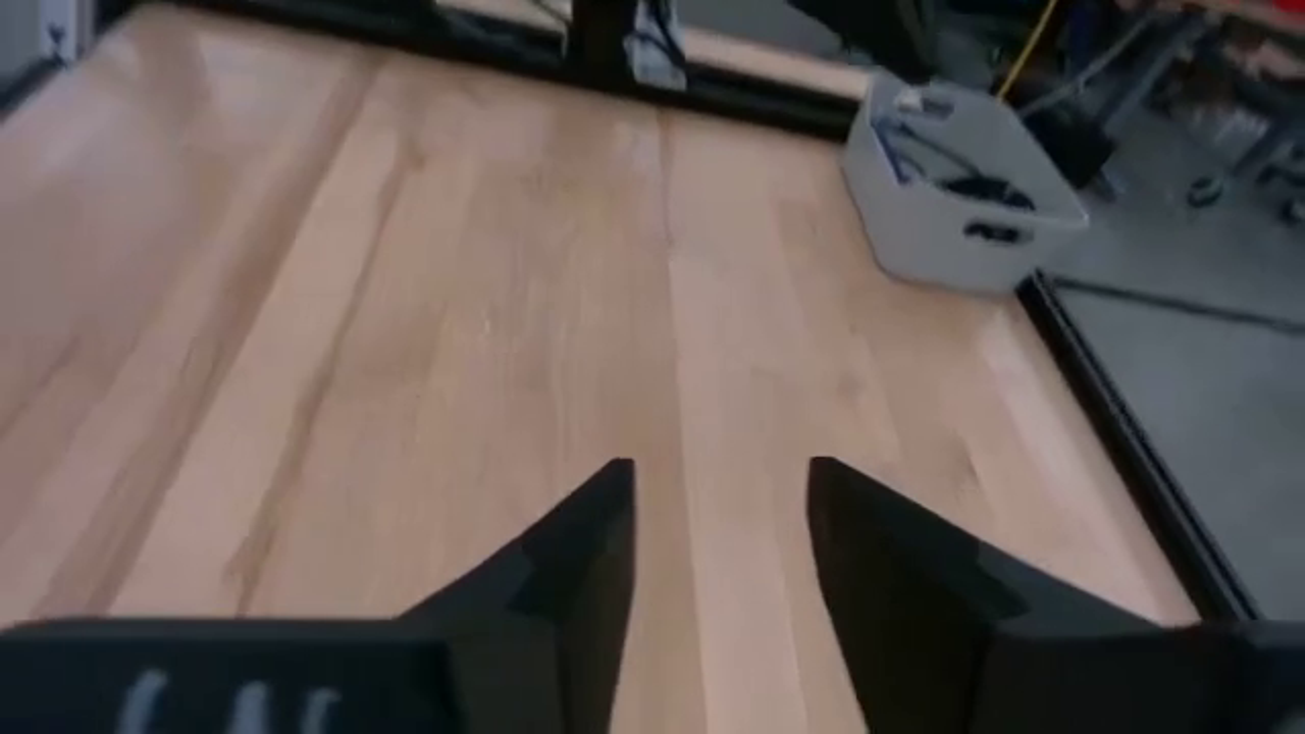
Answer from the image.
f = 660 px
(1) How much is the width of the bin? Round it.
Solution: Around 19 centimeters across.
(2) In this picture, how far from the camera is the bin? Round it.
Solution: Looks like 48 centimeters.
